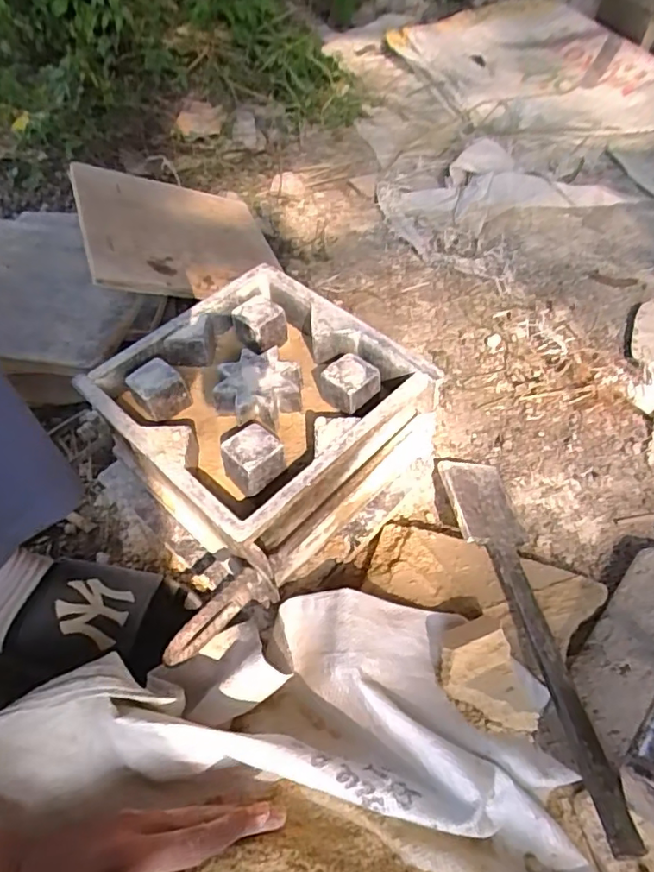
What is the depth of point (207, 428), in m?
0.487
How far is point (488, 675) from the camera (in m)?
0.405
